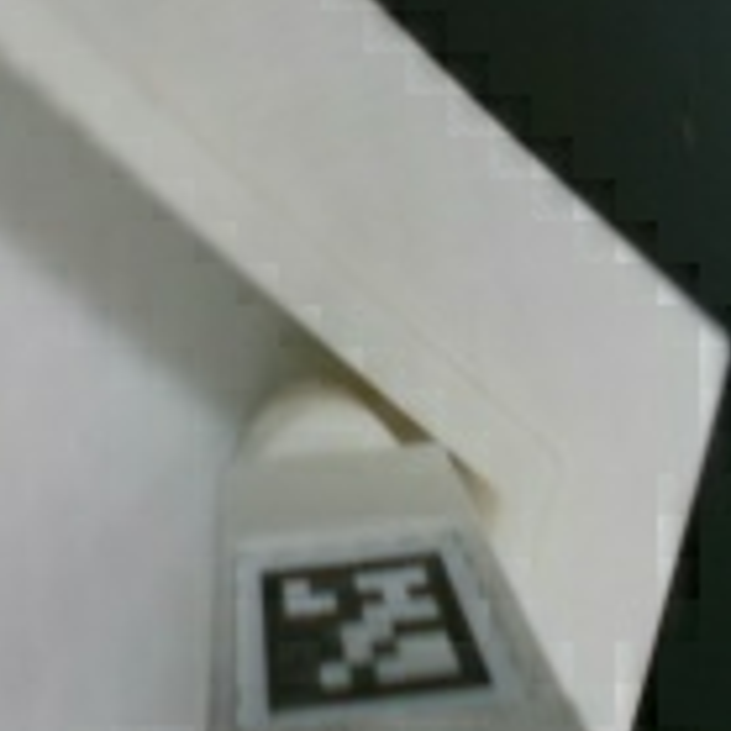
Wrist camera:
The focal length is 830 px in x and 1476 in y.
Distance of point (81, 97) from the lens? I'd estimate 10.9 cm.
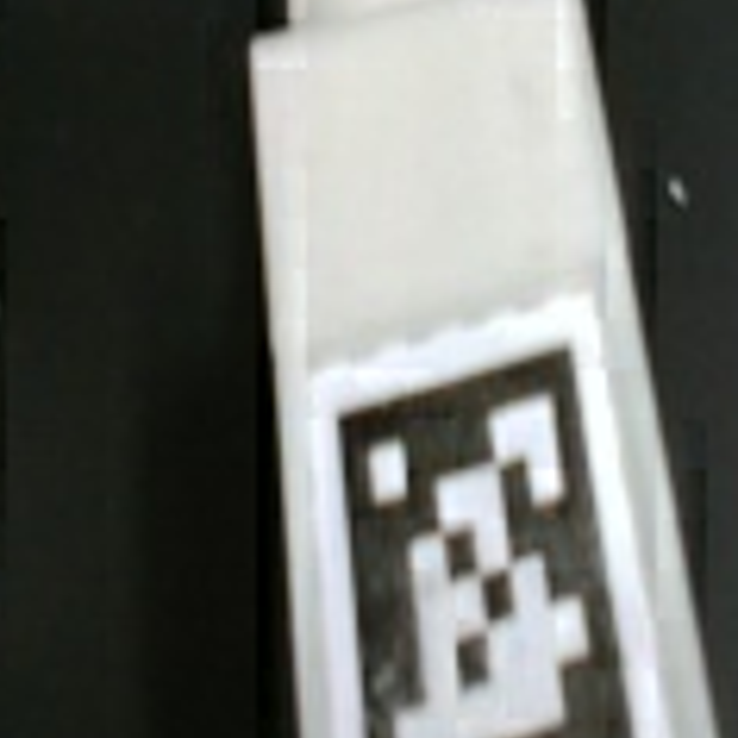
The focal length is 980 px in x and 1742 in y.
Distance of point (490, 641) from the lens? I'd estimate 7.4 cm.
